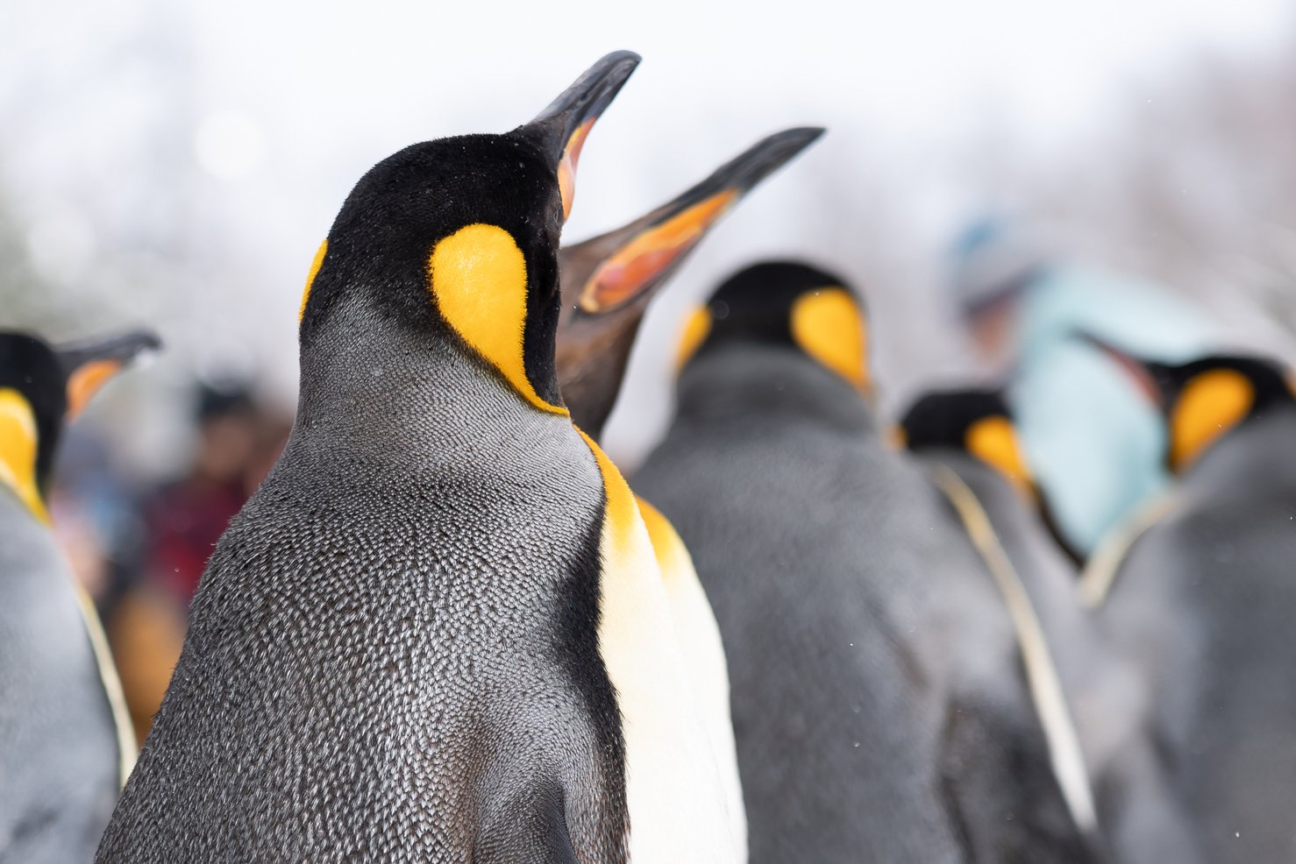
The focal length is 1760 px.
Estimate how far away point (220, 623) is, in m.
1.47
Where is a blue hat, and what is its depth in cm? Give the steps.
Pixel: (992, 263)
Edges: (954, 300), (1024, 232)
Size in the image = √((1024 − 954)² + (300 − 232)²) = 98 px
Physical size ≈ 21.0 cm
Distance = focal length × physical size ÷ size in the image = 1760 × 21.0 ÷ 98 = 377.1 cm
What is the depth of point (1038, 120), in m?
5.13
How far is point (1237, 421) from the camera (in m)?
2.30
